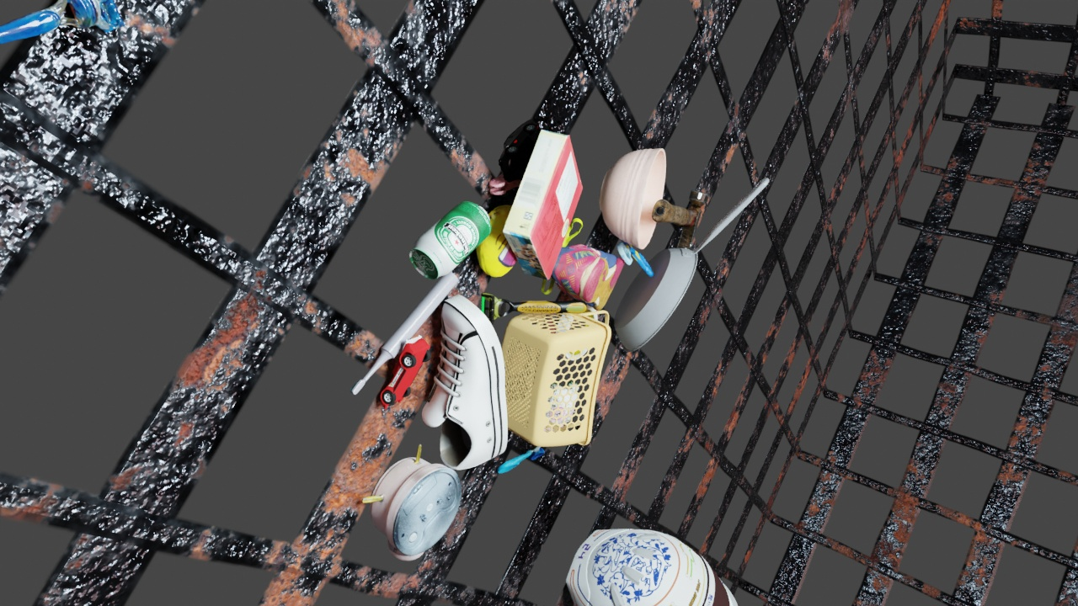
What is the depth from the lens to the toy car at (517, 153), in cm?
96.2
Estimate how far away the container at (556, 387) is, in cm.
111.3
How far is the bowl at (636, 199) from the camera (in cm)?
116.3
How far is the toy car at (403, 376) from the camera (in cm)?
91.0
